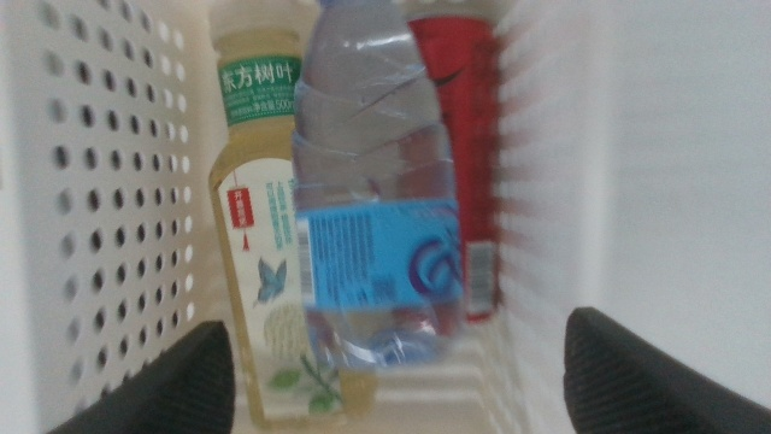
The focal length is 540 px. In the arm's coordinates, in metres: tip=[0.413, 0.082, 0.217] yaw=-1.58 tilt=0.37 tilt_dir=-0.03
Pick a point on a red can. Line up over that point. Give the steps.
Red can: pixel (464, 145)
Going straight down, the gripper lands at: (397, 298)
Error right in the picture ≈ 0.032 m
Error up in the picture ≈ 0.062 m
Picture right, in the arm's axes = (cos(yaw), sin(yaw)) = (cos(-1.58), sin(-1.58)) = (-0.009, -1.000)
Picture up, in the arm's axes = (-sin(yaw), cos(yaw)) = (1.000, -0.009)
Move = error right × picture right + error up × picture up = 0.032 × (-0.009, -1.000) + 0.062 × (1.000, -0.009) = (0.062, -0.033) m
Target = tip + move = (0.413, 0.082) + (0.062, -0.033) = (0.475, 0.049) m
Length of the move = √(0.062² + (-0.033)²) = 0.070 m
Lined up before moving (within 0.02 m)? 0.070 ≥ 0.02, so no
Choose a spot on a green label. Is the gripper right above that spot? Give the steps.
Green label: pixel (260, 89)
Going straight down, the gripper lands at: (397, 298)
Error right in the picture ≈ -0.060 m
Error up in the picture ≈ 0.091 m
Picture right, in the arm's axes = (cos(yaw), sin(yaw)) = (cos(-1.58), sin(-1.58)) = (-0.009, -1.000)
Picture up, in the arm's axes = (-sin(yaw), cos(yaw)) = (1.000, -0.009)
Move = error right × picture right + error up × picture up = -0.060 × (-0.009, -1.000) + 0.091 × (1.000, -0.009) = (0.092, 0.059) m
Target = tip + move = (0.413, 0.082) + (0.092, 0.059) = (0.505, 0.141) m
Length of the move = √(0.092² + 0.059²) = 0.109 m
Lined up (within 0.02 m)? 0.109 ≥ 0.02, so no
